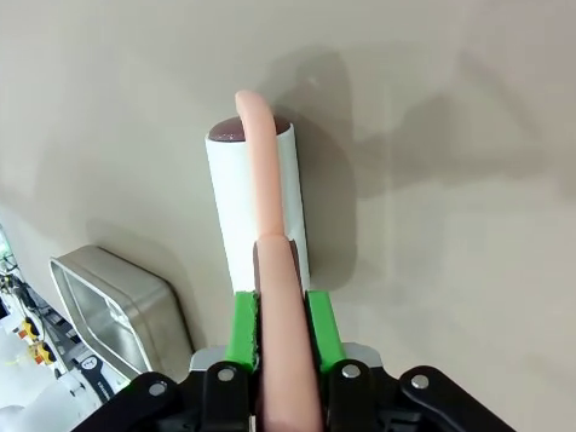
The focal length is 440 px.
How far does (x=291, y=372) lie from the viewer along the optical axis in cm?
12.5

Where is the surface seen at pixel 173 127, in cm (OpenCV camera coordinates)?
(-7.8, -6.0, 29.0)

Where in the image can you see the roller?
[254,194]

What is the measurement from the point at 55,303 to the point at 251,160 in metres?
0.712

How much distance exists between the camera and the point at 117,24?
0.940 feet

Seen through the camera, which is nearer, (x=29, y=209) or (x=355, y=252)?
(x=355, y=252)

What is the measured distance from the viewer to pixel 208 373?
11.6cm

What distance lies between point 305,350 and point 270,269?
0.139ft

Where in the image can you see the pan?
(119, 309)

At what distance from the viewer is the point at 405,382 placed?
112mm

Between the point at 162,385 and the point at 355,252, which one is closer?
the point at 162,385

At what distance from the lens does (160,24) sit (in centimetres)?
25.8

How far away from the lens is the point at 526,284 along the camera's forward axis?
0.587 ft

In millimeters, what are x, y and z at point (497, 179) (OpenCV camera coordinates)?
(88, -15, 170)

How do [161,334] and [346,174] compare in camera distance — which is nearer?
[346,174]

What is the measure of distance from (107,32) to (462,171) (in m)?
0.275

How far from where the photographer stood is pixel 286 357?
13.0cm

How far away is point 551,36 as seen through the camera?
132 millimetres
